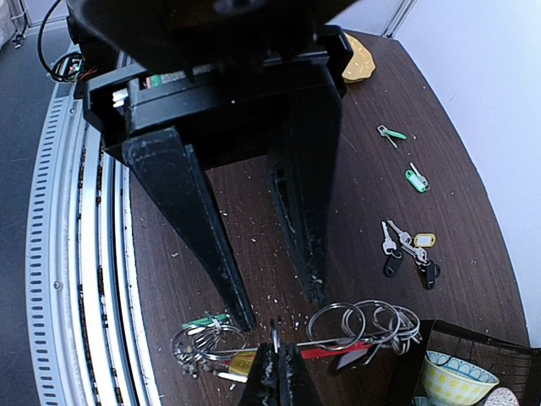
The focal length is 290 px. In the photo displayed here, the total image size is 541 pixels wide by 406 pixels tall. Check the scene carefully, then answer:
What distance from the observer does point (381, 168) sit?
47.2 cm

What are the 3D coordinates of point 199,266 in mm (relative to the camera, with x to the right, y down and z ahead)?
(-92, 80, 337)

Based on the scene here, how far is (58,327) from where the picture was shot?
25.7 centimetres

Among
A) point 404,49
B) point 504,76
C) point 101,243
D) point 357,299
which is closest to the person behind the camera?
point 101,243

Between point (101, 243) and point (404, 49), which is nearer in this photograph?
point (101, 243)

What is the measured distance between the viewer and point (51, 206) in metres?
0.31

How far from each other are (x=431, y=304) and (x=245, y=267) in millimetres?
300

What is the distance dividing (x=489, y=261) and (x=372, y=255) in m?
0.30

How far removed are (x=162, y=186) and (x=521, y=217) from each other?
67.3cm

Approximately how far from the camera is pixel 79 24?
305 mm

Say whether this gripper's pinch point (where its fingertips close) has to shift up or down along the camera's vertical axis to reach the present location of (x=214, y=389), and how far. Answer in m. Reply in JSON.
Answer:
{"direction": "down", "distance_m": 0.165}

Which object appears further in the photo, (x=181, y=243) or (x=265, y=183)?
(x=265, y=183)

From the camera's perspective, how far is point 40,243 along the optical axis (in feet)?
0.94

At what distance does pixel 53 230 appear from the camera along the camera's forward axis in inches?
11.83

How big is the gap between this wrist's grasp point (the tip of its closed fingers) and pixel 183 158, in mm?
74

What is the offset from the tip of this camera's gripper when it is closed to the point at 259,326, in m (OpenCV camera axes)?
(-0.019, 0.097, 0.232)

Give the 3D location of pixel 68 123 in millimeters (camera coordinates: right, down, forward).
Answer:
(-326, -123, 364)

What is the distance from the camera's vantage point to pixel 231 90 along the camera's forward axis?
8.5 cm

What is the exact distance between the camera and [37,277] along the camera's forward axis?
0.888 feet

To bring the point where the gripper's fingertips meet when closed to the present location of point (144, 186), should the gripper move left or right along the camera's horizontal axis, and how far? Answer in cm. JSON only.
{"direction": "left", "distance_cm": 4.2}

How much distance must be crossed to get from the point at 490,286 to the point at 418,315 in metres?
0.21

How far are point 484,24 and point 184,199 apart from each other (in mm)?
744

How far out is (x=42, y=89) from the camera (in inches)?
14.76

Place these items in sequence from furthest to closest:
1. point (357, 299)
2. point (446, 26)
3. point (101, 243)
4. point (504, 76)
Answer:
point (446, 26) → point (504, 76) → point (357, 299) → point (101, 243)

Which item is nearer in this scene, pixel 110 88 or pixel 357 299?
pixel 110 88

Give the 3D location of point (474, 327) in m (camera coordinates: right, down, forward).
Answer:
(0.357, 0.226, 0.391)

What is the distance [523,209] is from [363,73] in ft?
1.50
